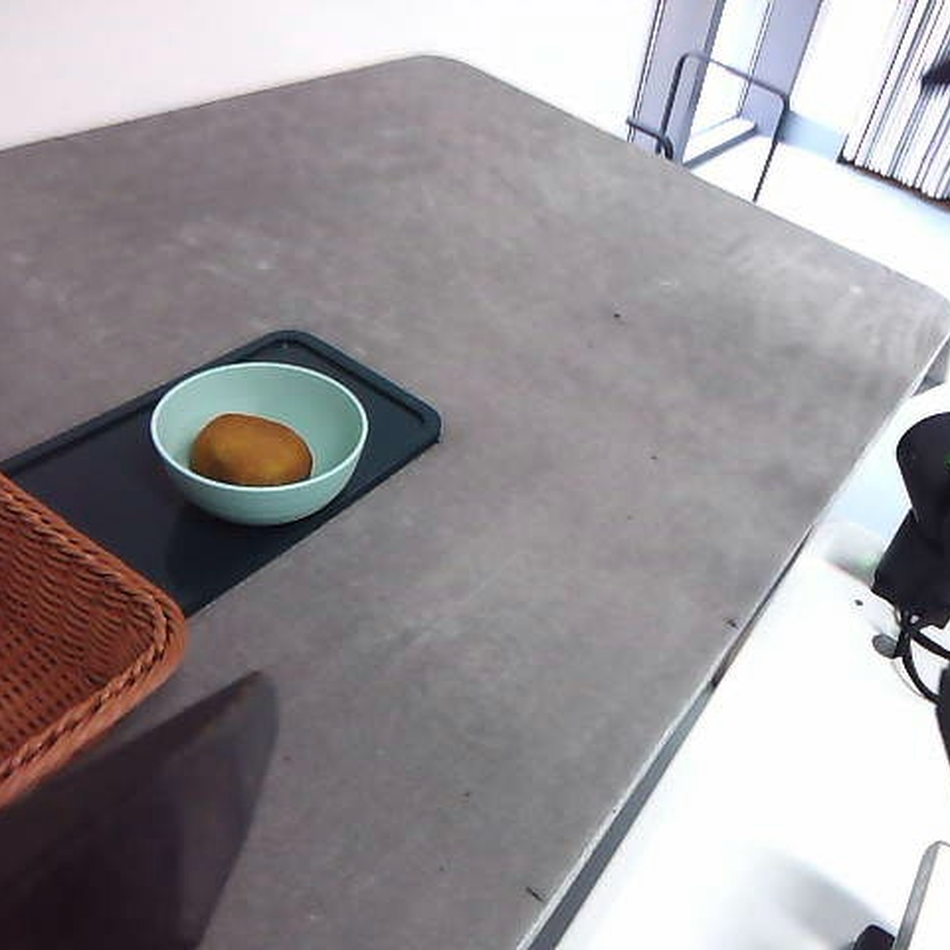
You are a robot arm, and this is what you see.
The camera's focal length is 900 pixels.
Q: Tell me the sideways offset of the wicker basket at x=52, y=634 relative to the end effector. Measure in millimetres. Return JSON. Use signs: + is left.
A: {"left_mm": 281}
